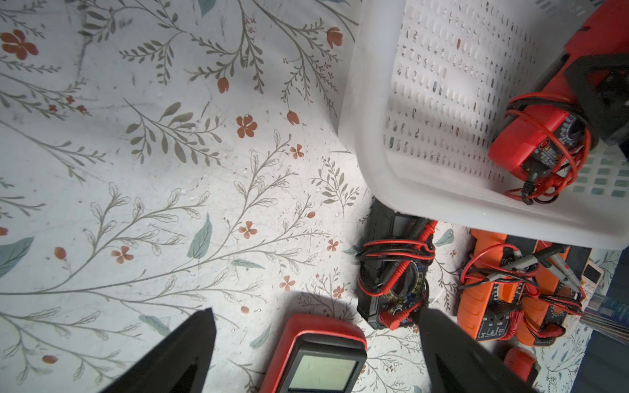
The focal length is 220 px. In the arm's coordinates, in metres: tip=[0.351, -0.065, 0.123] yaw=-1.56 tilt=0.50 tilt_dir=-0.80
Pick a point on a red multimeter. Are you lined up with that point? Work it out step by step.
Red multimeter: pixel (319, 356)
Where the gripper would land: (268, 241)
Gap right in the picture ≈ 0.038 m
Gap up in the picture ≈ -0.095 m
Picture right, in the arm's axes = (cos(yaw), sin(yaw)) = (cos(-1.56), sin(-1.56)) = (0.011, -1.000)
Picture up, in the arm's axes = (-sin(yaw), cos(yaw)) = (1.000, 0.011)
Move = gap right * picture right + gap up * picture up = 0.038 * (0.011, -1.000) + (-0.095) * (1.000, 0.011) = (-0.095, -0.039) m
Target = tip + move = (0.351, -0.065) + (-0.095, -0.039) = (0.256, -0.104) m
Distance to move = sqrt((-0.095)^2 + (-0.039)^2) = 0.103 m
Lined up (within 0.02 m)? 0.103 >= 0.02, so no
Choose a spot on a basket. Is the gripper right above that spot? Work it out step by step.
Basket: pixel (468, 53)
Where the gripper would land: (268, 241)
Gap right in the picture ≈ 0.217 m
Gap up in the picture ≈ 0.173 m
Picture right, in the arm's axes = (cos(yaw), sin(yaw)) = (cos(-1.56), sin(-1.56)) = (0.011, -1.000)
Picture up, in the arm's axes = (-sin(yaw), cos(yaw)) = (1.000, 0.011)
Move = gap right * picture right + gap up * picture up = 0.217 * (0.011, -1.000) + 0.173 * (1.000, 0.011) = (0.175, -0.215) m
Target = tip + move = (0.351, -0.065) + (0.175, -0.215) = (0.526, -0.280) m
Distance to move = sqrt(0.175^2 + (-0.215)^2) = 0.277 m
Lined up (within 0.02 m)? 0.277 >= 0.02, so no
